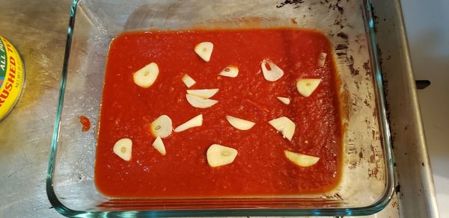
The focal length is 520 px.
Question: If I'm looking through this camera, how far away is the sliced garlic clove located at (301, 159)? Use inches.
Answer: Around 21.9 in.

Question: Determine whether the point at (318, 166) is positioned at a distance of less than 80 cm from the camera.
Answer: Yes.

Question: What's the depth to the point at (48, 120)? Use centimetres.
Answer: Around 60.6 cm.

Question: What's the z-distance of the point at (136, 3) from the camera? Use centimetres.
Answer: Around 62.4 cm.

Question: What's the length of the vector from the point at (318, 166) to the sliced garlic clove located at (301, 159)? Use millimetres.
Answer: Around 20 mm.

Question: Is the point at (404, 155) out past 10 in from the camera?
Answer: Yes.

